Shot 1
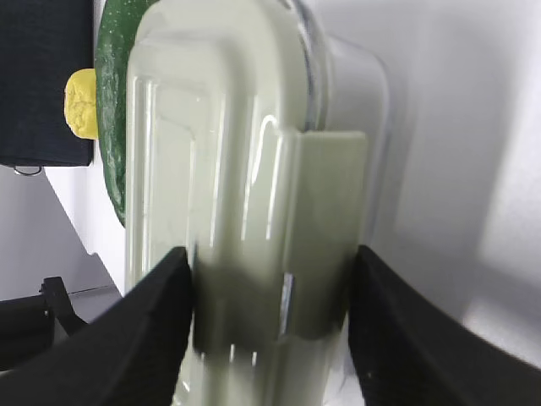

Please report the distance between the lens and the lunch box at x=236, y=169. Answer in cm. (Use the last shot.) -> approximately 9.2 centimeters
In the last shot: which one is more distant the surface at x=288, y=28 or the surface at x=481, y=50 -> the surface at x=481, y=50
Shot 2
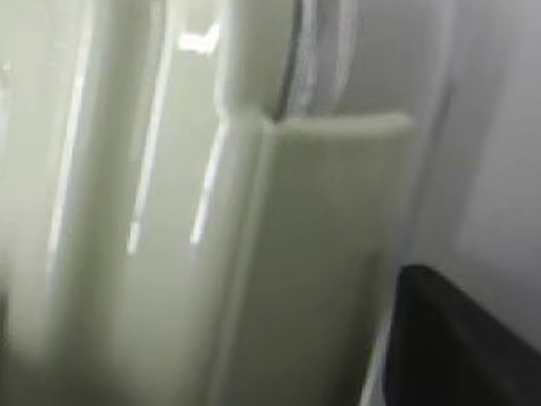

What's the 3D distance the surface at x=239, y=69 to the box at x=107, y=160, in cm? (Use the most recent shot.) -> approximately 1.8 centimeters
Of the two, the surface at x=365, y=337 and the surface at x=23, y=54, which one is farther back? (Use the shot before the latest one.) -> the surface at x=23, y=54
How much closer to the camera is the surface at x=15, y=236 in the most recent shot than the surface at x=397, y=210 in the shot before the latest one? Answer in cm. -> 3.4 centimeters
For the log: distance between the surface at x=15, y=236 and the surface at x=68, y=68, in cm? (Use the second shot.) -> approximately 2.3 centimeters
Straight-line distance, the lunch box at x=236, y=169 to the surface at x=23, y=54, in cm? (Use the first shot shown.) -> approximately 41.1 centimeters
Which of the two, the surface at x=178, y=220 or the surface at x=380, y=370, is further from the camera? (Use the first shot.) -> the surface at x=178, y=220
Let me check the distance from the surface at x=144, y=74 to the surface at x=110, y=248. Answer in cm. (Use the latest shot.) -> approximately 1.9 centimeters
